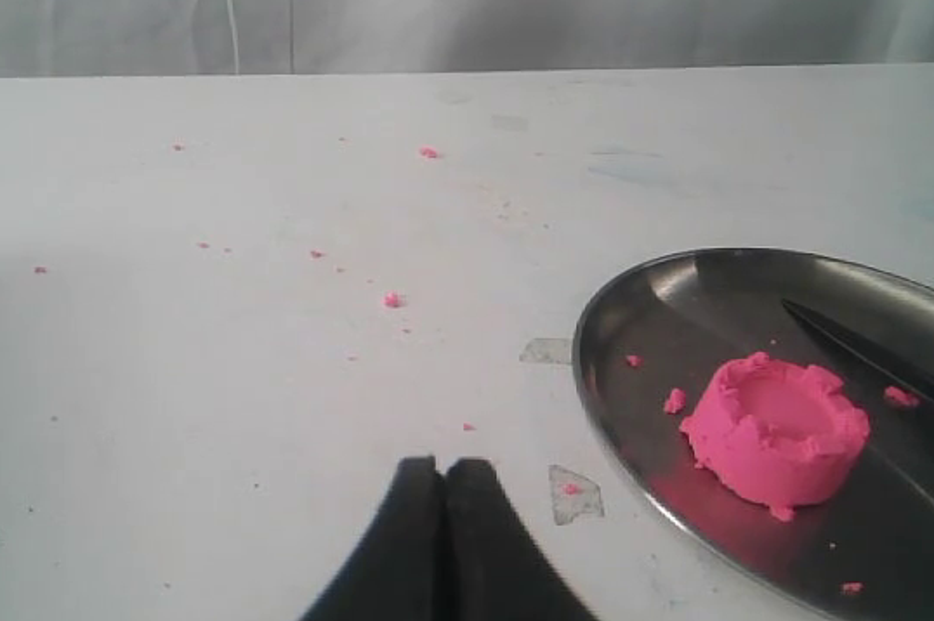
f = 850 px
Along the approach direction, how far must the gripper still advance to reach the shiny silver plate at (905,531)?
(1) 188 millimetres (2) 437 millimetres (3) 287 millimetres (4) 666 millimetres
1
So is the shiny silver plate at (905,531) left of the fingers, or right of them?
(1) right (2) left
1
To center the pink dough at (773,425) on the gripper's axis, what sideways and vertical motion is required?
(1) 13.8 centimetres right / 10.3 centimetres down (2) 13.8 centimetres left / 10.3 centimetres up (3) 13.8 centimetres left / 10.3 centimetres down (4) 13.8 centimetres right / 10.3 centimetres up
1
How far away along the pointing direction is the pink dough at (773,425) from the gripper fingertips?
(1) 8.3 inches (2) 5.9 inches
1
